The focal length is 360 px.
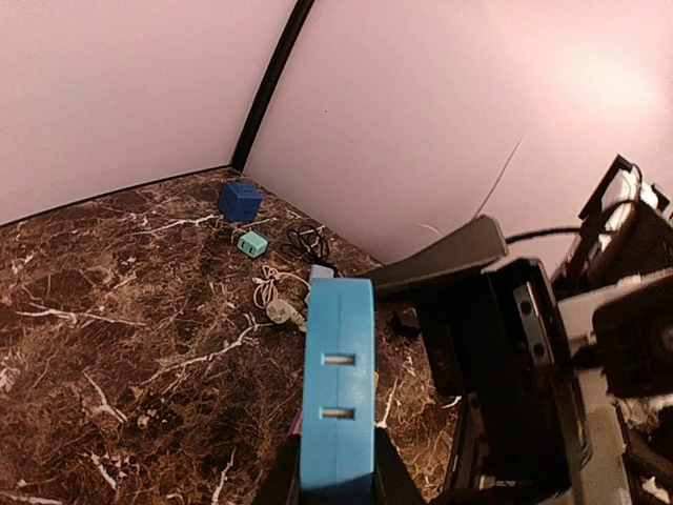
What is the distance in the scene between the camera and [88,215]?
50.4 centimetres

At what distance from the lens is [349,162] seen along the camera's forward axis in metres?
0.86

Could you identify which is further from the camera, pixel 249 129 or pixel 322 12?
pixel 249 129

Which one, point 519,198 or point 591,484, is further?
point 519,198

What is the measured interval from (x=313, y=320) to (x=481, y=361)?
0.10 metres

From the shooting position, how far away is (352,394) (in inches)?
3.03

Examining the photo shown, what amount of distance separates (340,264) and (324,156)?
0.30 meters

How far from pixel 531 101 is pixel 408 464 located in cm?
71.9

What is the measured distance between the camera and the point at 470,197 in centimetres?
76.2

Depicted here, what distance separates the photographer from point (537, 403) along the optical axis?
4.57 inches

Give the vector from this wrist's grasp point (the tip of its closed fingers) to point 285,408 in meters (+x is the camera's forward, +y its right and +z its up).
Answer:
(0.306, -0.052, -0.129)

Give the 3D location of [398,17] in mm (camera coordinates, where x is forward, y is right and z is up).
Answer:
(690, 160, 538)

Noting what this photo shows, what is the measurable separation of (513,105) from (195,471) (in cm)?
83.0

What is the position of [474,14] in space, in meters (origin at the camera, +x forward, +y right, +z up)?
(0.620, 0.320, 0.522)

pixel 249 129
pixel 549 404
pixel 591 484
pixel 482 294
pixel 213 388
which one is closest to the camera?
pixel 549 404

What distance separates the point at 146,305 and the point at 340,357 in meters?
0.42

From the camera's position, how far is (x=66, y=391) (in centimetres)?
28.2

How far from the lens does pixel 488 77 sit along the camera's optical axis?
65.9cm

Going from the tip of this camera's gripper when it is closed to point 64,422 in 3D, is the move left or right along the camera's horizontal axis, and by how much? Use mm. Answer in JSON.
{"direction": "left", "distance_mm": 256}

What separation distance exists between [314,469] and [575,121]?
825 mm

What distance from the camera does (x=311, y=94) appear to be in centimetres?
83.7

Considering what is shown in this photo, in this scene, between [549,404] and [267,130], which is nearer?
[549,404]

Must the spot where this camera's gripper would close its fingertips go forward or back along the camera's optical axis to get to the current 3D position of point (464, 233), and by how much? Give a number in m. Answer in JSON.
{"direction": "forward", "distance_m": 0.038}

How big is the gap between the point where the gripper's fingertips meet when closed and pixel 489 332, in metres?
0.09

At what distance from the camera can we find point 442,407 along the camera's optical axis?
1.653 ft

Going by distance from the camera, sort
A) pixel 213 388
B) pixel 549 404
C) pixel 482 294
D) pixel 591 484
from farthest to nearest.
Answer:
1. pixel 591 484
2. pixel 213 388
3. pixel 482 294
4. pixel 549 404

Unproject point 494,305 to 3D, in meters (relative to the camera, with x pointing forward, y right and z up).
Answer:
(0.144, 0.072, -0.022)
